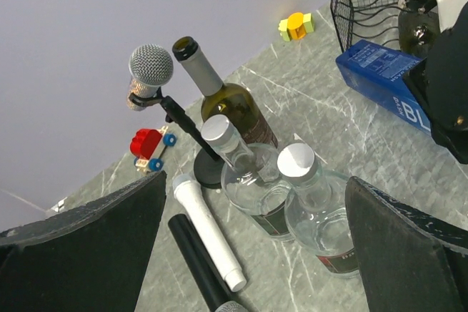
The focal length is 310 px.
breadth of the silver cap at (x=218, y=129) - 3.1 centimetres
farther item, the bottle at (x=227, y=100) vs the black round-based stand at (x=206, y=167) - the black round-based stand
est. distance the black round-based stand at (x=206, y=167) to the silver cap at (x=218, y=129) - 29.6 centimetres
